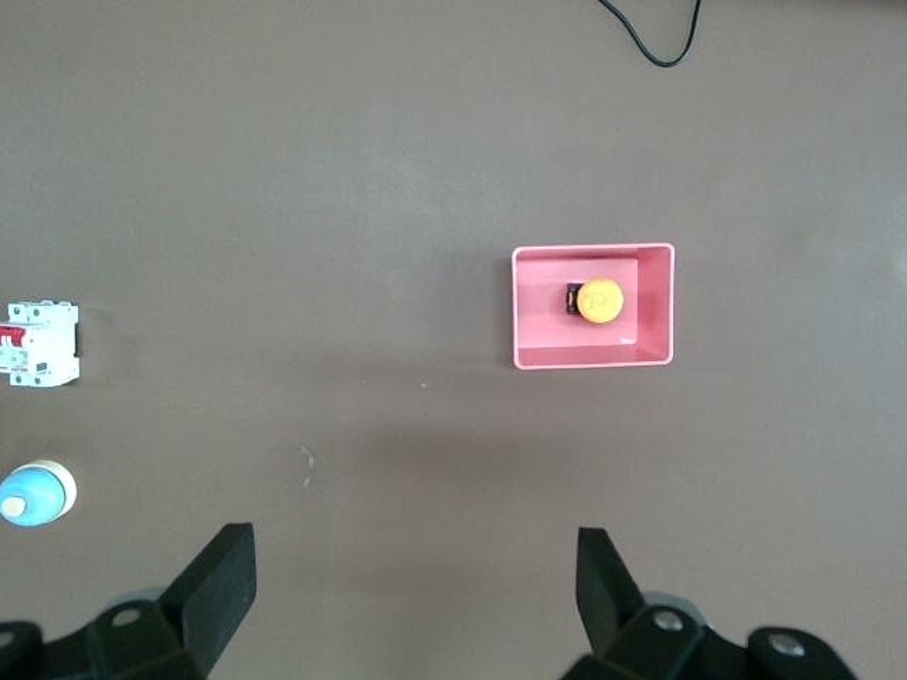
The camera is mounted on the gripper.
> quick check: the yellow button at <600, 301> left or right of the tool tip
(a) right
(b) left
a
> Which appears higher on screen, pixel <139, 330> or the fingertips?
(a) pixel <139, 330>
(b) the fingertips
a
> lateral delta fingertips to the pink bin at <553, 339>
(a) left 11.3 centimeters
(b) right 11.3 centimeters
b
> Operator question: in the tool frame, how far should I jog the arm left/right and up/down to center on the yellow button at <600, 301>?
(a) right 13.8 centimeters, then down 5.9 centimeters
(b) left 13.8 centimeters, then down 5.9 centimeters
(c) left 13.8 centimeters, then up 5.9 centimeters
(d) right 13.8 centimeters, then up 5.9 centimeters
d
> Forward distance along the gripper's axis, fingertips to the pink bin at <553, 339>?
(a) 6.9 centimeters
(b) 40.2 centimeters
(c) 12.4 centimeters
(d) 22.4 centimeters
b
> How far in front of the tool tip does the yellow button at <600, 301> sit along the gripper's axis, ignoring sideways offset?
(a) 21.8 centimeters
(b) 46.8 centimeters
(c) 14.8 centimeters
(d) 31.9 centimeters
d
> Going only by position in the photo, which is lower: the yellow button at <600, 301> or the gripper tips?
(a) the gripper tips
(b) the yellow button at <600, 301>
a
